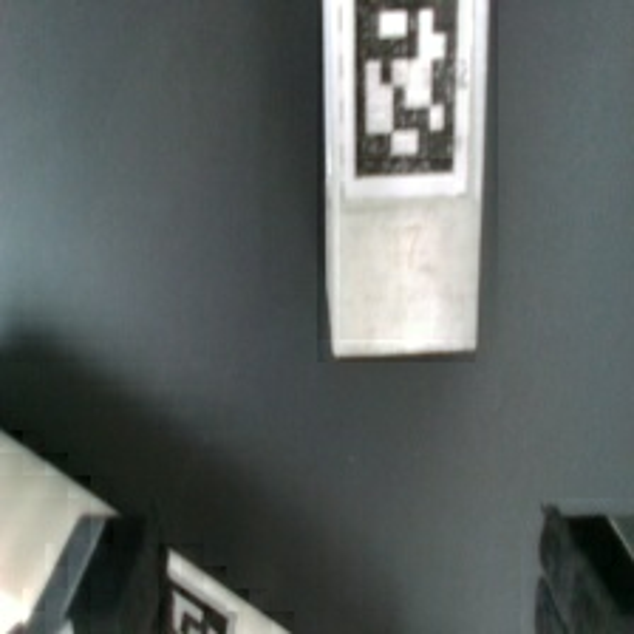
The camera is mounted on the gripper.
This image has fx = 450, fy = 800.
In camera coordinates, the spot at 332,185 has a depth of 0.090 metres.
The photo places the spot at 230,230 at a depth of 0.121 metres.
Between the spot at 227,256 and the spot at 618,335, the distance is 0.112 metres.
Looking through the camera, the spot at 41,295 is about 0.122 metres away.
